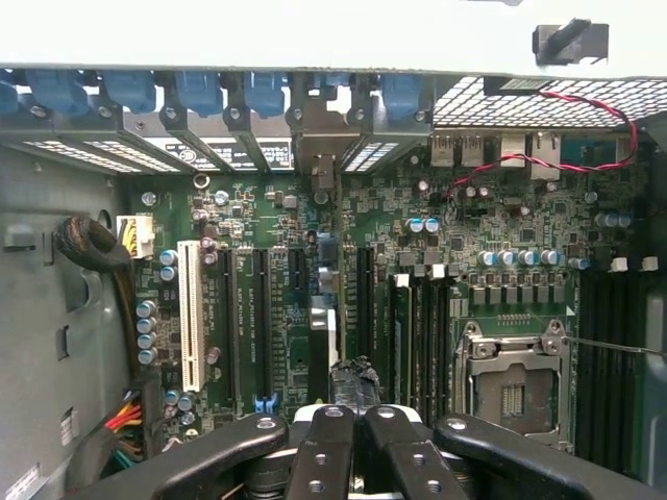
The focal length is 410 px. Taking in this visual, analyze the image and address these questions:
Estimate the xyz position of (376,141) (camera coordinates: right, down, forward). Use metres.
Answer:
(0.016, -0.041, 0.148)

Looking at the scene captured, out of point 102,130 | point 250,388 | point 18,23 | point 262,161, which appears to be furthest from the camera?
point 250,388

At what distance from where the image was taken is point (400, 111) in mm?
130

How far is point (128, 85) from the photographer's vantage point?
0.118m

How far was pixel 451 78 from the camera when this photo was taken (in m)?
0.141

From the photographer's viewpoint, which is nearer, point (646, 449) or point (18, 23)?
point (18, 23)

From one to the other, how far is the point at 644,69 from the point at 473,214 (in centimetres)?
14.9

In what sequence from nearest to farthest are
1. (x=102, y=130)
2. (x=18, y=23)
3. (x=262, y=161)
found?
(x=18, y=23), (x=102, y=130), (x=262, y=161)

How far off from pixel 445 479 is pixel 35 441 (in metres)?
0.168

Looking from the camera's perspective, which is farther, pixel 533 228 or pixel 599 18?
pixel 533 228

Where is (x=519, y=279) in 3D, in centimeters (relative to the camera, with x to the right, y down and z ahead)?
(11.7, 1.6, 25.7)

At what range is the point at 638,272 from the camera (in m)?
0.253

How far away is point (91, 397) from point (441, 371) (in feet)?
0.640

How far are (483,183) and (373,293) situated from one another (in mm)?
94

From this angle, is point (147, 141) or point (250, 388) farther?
point (250, 388)

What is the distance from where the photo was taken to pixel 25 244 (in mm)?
157

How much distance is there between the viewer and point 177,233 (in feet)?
0.789

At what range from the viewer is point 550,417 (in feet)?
0.865

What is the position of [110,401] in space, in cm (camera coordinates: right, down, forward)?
(-12.1, 8.0, 22.2)

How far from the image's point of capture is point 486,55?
0.097 m

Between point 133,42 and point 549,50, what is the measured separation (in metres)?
0.097

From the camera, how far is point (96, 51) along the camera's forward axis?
0.090m

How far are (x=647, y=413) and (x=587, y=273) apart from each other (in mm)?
102
